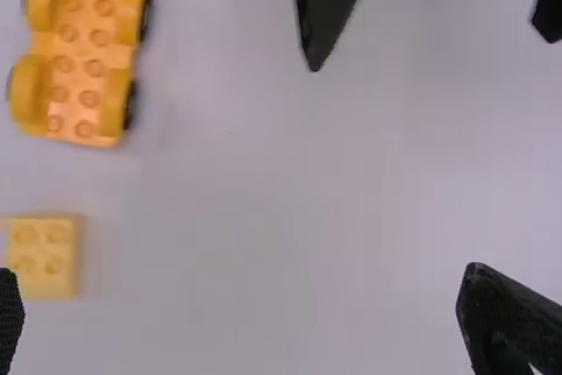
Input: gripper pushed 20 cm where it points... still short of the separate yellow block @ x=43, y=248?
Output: no
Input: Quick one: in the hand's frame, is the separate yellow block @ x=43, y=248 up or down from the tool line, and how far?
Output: down: 8.4 cm
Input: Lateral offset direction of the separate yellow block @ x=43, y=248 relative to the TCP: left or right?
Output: left
